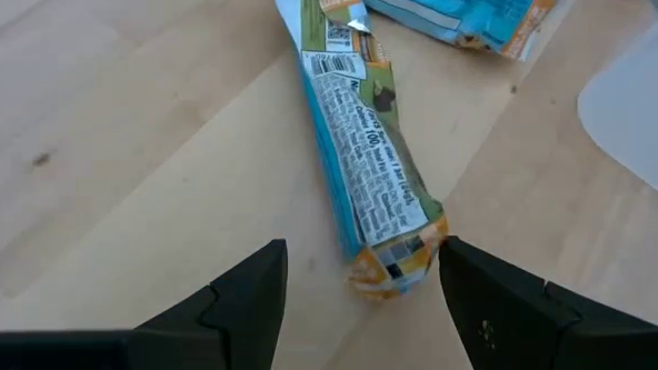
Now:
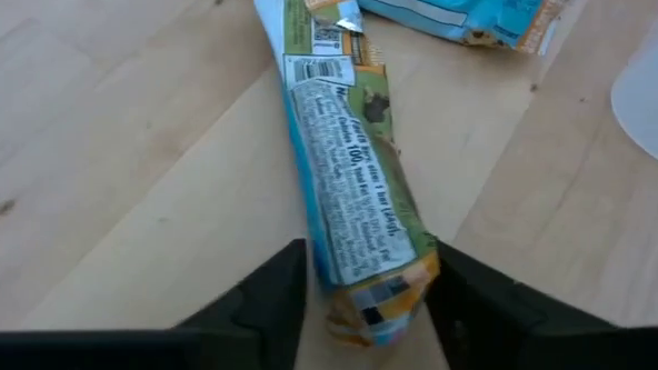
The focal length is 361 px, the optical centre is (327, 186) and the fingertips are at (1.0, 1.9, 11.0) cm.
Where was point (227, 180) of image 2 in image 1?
[245, 149]
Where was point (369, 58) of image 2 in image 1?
[377, 55]
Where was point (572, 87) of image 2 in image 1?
[547, 90]
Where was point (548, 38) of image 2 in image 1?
[528, 46]
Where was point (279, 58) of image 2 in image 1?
[298, 53]
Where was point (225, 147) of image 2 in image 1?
[243, 120]
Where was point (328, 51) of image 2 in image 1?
[340, 48]
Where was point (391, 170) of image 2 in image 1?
[402, 152]
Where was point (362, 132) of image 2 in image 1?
[377, 120]
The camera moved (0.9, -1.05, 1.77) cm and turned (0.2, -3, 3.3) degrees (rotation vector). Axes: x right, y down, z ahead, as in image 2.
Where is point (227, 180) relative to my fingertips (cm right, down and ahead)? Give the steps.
Same point in image 1: (245, 149)
Lens distortion: small
Corrected for the turn = (245, 149) rotated by (-0.2, 3, -3.3) degrees = (263, 155)
Shift in x = 263 - 227 = 36 px
Pixels from centre = 263 - 327 = -64 px
Depth = (focal length × move right - pixels from centre × move ahead) / shift = (361 × 0.9 - (-64) × 1.77) / 36 = (324.9 - (-113.28)) / 36 = 438.18 / 36 = 12.2 cm
Right of the camera = (x - centre x) × depth / focal length = (227 - 327) × 12.2 / 361 = -3.4 cm
Down from the camera = (y - centre y) × depth / focal length = (180 - 186) × 12.2 / 361 = -0.2 cm
From the fingertips = (right, down, depth) - fingertips = (-3.4, -0.2, 12.2) - (1.0, 1.9, 11.0) = (-4.4, -2.1, 1.2) cm
Would closing now pinch that exact spot? no
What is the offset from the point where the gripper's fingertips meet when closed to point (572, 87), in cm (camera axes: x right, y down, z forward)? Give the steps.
Same point in image 1: (547, 90)
Lens distortion: small
Corrected for the turn = (547, 90) rotated by (-0.2, 3, -3.3) degrees = (567, 75)
Shift in y = 75 - 87 = -12 px
Pixels from centre = 75 - 186 = -111 px
Depth = (focal length × move down - pixels from centre × move ahead) / shift = (361 × (-1.05) - (-111) × 1.77) / (-12) = (-379.05 - (-196.47)) / (-12) = -182.58 / (-12) = 15.2 cm
Right of the camera ≈ 10.5 cm
Down from the camera ≈ -4.2 cm
From the fingertips = (right, down, depth) - fingertips = (10.5, -4.2, 15.2) - (1.0, 1.9, 11.0) = (9.5, -6.1, 4.2) cm
Would closing now pinch that exact spot? no
